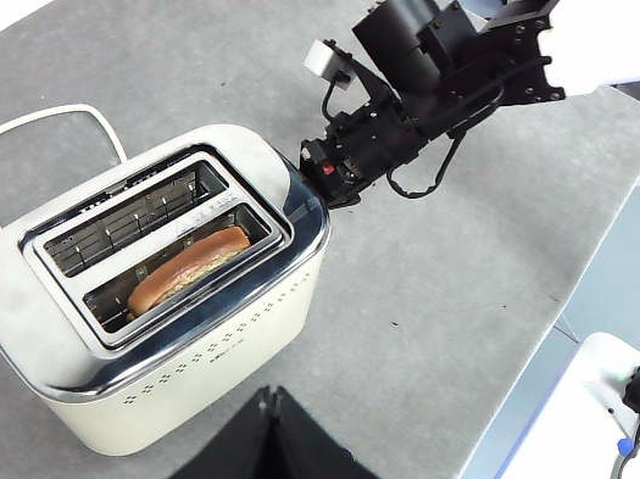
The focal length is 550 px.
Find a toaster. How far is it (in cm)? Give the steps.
Pixel: (201, 335)
Opposite edges: (21, 377), (300, 177)
Apparent span = √((300 − 21)² + (377 − 177)²) = 343 px
Physical span ≈ 24.7 cm
Depth = focal length × physical span / apparent span = 550 × 24.7 / 343 = 39.6 cm
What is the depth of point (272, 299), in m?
0.411
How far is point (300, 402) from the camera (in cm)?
53.4
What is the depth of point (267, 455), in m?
0.112
